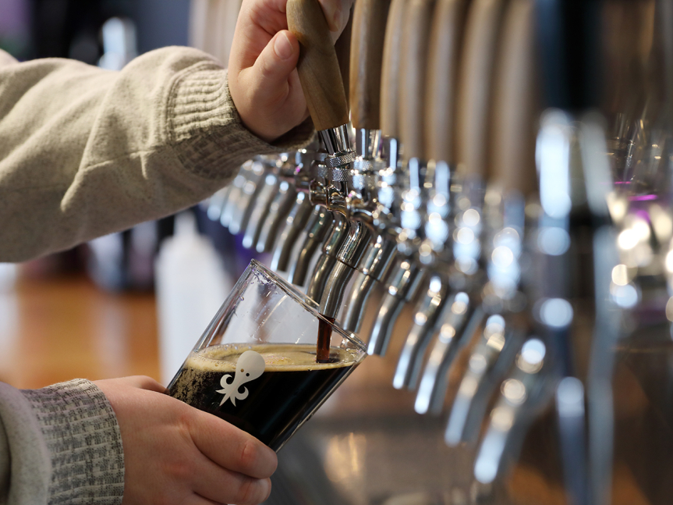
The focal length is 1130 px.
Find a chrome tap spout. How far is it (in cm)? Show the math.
Pixel: (345, 267)
Endpoints: (324, 314), (363, 223)
Apparent span = sqrt((363 - 324)**2 + (314 - 223)**2) = 99 px
Actual span ~ 5.9 cm
Depth = focal length * actual span / apparent span = 1130 * 5.9 / 99 = 67.3 cm
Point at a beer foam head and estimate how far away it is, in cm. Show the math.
Pixel: (269, 356)
Endpoints: (189, 357), (356, 357)
Apparent span = 356 - 189 = 167 px
Actual span ~ 9.6 cm
Depth = focal length * actual span / apparent span = 1130 * 9.6 / 167 = 65.0 cm
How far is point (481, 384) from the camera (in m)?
0.838
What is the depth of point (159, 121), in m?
0.818
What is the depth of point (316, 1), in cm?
64.0
